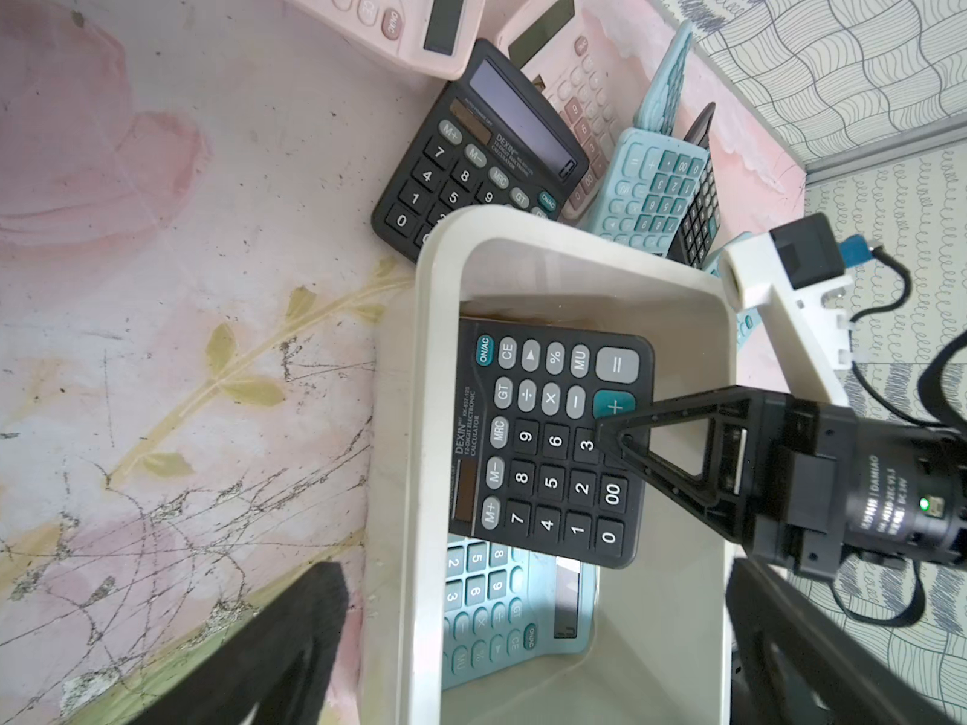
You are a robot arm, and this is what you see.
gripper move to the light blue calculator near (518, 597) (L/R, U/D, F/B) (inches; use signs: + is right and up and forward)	-0.6, -8.0, 5.2
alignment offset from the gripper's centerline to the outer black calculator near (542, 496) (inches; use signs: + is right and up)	0.1, -3.2
